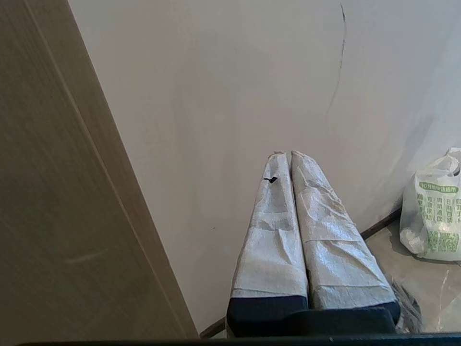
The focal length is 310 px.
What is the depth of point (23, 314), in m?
0.226
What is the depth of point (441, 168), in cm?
101.5
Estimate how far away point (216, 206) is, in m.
0.549
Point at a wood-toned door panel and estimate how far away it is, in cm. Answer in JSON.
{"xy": [26, 192], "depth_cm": 17.8}
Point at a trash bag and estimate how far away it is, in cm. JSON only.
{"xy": [441, 211], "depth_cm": 97.1}
